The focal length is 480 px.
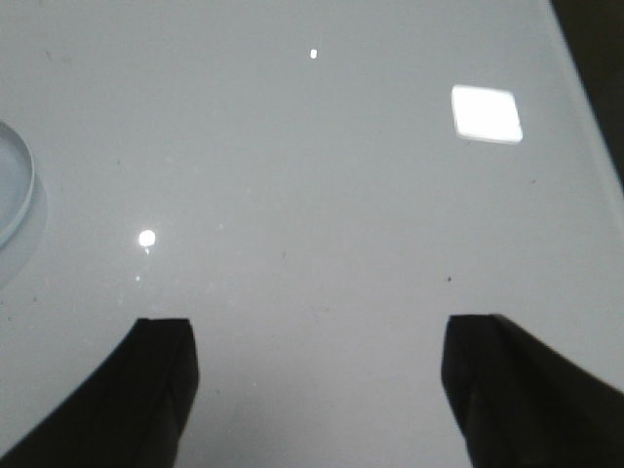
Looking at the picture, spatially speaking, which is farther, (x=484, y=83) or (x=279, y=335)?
(x=484, y=83)

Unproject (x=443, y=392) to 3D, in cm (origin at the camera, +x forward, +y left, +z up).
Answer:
(37.8, -10.5, -13.3)

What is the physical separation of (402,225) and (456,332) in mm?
367

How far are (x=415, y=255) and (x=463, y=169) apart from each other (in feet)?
0.43

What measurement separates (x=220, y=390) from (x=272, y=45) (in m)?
0.42

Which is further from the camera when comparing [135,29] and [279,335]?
[135,29]

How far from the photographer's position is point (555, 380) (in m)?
0.08

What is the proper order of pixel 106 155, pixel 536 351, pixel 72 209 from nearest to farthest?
pixel 536 351 → pixel 72 209 → pixel 106 155

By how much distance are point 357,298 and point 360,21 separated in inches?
16.16

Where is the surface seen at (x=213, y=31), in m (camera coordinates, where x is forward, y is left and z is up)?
(0.599, 0.119, 0.237)

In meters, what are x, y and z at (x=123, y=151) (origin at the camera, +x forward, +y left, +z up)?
(0.475, 0.182, 0.070)

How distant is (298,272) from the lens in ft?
1.39

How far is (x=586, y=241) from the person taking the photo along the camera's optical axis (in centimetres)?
48.5

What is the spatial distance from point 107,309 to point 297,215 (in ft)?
0.60

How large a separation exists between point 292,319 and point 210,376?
0.08 metres

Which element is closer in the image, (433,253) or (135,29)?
(433,253)

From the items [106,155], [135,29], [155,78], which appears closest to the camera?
[106,155]

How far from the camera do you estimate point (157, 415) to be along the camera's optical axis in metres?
0.09

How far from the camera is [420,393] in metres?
0.38

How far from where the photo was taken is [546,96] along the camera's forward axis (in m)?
0.61

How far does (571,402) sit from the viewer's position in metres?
0.08

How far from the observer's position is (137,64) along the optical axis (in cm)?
54.8

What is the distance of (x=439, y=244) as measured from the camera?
459 mm
